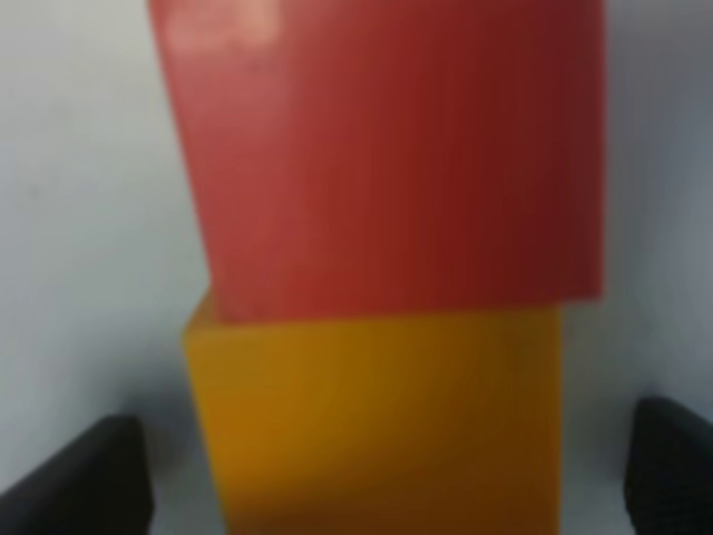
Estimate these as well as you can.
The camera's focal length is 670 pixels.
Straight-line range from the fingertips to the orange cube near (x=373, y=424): 32 mm.
